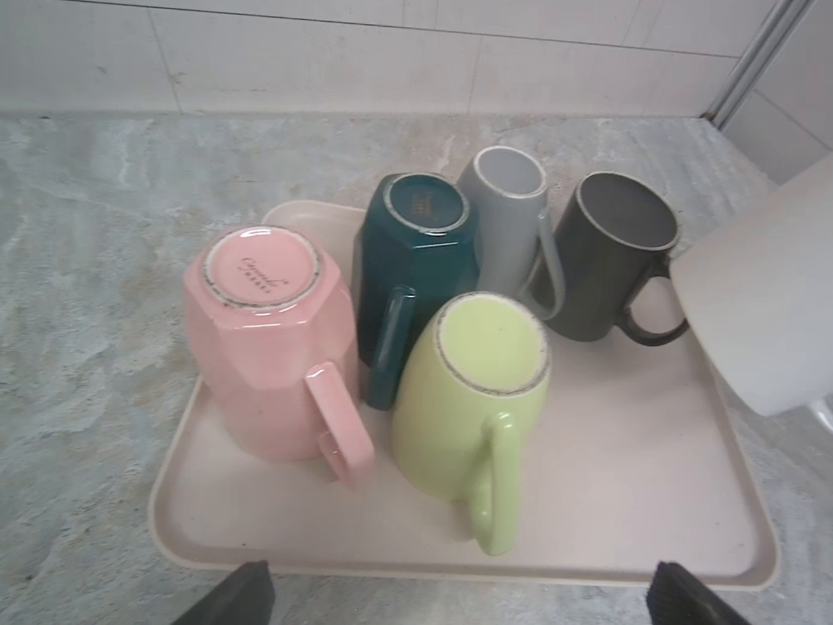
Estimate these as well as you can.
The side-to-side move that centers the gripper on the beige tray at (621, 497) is 11.3 centimetres to the right.
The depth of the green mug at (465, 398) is 17.8 centimetres.
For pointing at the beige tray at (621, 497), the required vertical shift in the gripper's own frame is down.
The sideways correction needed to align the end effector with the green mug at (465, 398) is 0.4 centimetres to the right.
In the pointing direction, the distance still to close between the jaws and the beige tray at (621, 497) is 14.1 centimetres.
